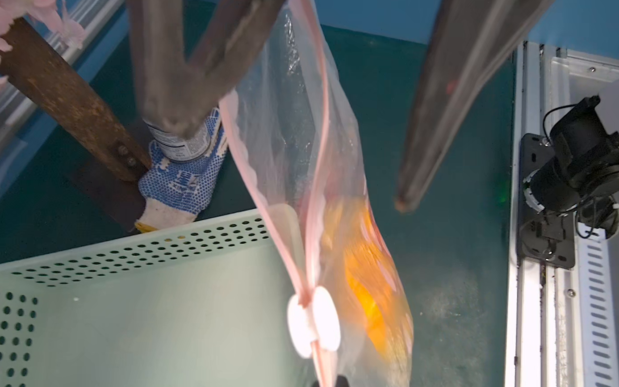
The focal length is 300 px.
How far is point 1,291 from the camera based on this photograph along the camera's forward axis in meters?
0.323

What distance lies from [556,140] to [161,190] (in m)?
0.509

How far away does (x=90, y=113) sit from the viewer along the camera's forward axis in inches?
13.63

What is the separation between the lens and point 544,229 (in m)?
0.376

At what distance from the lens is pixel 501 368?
32.7 cm

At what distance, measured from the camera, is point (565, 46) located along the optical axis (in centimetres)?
53.0

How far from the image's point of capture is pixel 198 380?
33.4 centimetres

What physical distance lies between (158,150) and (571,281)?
59.1cm

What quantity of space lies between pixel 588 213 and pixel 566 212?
0.028 m

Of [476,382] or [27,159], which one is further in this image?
[27,159]

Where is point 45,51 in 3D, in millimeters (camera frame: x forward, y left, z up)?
(298, 238, 120)

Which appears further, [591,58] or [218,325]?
[591,58]

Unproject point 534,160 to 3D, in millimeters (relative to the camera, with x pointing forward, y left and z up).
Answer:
(434, -340, 46)

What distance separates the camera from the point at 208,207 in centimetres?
43.1

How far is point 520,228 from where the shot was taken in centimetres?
38.6

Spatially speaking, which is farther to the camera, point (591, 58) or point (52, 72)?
point (591, 58)

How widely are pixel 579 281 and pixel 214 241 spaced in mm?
473
